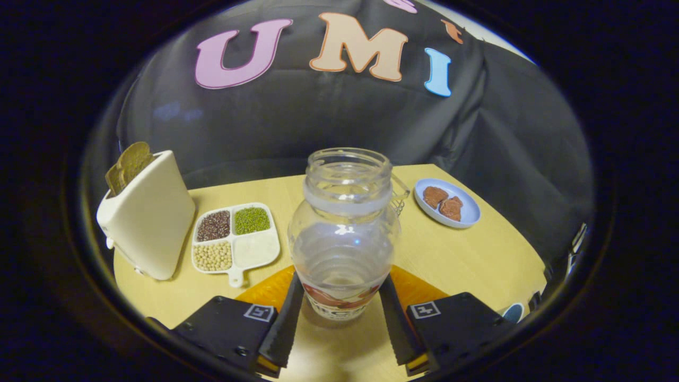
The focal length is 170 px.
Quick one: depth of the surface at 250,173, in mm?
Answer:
About 532 mm
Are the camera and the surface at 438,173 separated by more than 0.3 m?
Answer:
Yes
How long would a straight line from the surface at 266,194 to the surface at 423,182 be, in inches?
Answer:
About 17.1 in
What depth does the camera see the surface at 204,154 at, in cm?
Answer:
About 41.2 cm
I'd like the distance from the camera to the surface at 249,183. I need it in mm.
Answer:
About 393 mm
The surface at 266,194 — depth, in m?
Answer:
About 0.368 m
